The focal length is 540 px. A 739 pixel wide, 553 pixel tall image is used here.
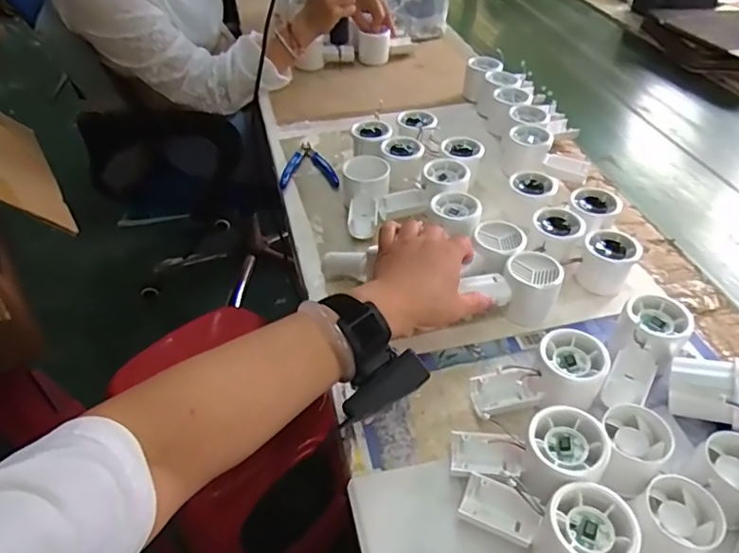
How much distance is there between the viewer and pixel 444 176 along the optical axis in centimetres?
67.6

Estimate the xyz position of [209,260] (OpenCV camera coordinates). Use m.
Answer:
(-0.463, -0.045, 1.566)

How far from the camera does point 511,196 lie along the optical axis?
705mm

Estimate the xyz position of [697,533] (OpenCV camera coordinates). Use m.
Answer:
(0.226, 0.177, 0.371)

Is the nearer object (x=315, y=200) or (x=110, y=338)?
(x=315, y=200)

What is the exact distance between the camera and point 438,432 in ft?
1.526

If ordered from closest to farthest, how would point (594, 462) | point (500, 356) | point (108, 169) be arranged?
point (594, 462) < point (500, 356) < point (108, 169)

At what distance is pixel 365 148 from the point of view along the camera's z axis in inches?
29.34

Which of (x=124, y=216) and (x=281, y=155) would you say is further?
(x=124, y=216)

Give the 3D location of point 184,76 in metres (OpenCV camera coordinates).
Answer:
(-0.317, -0.343, 0.923)

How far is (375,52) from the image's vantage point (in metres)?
1.038

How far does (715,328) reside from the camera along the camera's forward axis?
0.557m

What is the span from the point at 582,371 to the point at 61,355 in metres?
1.430

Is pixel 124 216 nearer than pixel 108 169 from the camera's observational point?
No

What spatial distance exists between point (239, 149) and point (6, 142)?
43.8cm

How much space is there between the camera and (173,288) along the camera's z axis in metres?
1.575

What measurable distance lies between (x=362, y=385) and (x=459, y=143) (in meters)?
0.432

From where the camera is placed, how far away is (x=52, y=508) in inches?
9.62

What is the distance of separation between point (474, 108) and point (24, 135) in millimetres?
727

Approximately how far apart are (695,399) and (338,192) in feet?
1.543

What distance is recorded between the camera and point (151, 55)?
3.058 feet

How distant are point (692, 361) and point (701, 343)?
0.081 m

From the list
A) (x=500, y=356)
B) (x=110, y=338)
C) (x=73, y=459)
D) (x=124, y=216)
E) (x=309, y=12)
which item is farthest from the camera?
(x=124, y=216)
